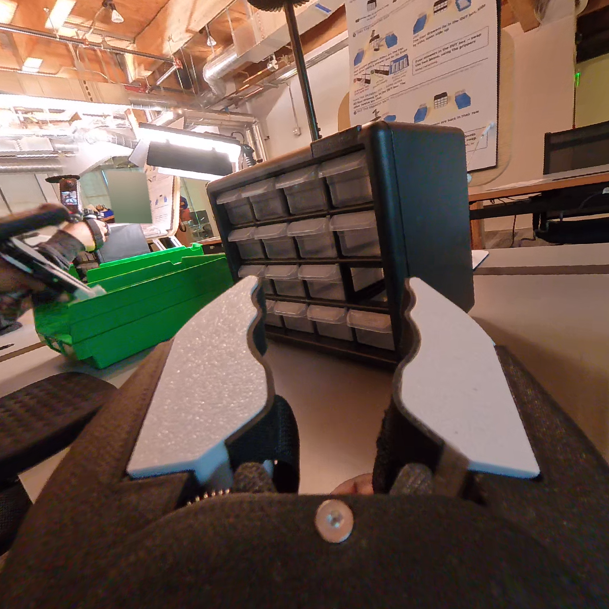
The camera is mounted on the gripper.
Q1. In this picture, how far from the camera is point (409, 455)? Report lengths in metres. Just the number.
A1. 0.071

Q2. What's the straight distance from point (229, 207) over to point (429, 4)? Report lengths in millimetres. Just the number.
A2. 516

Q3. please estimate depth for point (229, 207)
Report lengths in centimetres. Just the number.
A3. 41.2

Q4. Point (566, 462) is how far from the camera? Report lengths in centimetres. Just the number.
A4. 5.8

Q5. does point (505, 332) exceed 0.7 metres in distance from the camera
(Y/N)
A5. N

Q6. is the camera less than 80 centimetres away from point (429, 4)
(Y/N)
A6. Y

